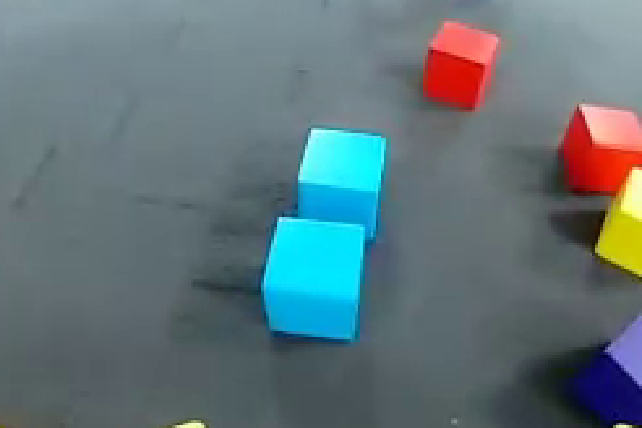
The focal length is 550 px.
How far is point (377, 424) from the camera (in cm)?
17.4
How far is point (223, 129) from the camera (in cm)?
25.2
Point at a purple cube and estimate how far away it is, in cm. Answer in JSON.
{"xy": [632, 384], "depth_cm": 16.4}
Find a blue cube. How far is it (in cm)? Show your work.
Pixel: (314, 267)
Opposite edges: (306, 334), (319, 222)
Size in the image = √((319 - 306)² + (334 - 222)²) = 113 px
Real size ≈ 3.8 cm
Depth = focal length × real size / size in the image = 550 × 3.8 / 113 = 18.5 cm
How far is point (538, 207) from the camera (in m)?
0.24
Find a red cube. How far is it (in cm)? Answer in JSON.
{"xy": [604, 144], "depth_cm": 23.1}
